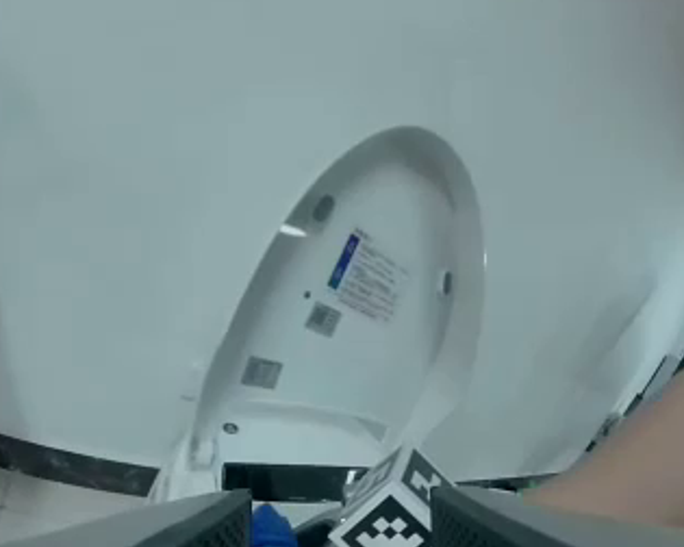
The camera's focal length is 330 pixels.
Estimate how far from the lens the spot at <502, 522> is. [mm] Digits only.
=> 70
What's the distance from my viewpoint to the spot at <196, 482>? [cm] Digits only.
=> 34.1
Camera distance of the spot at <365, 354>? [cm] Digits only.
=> 50.2
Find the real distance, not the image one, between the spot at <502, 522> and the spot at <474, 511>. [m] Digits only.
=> 0.013
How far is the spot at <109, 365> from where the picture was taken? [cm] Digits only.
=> 53.8
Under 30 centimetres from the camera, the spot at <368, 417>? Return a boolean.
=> False
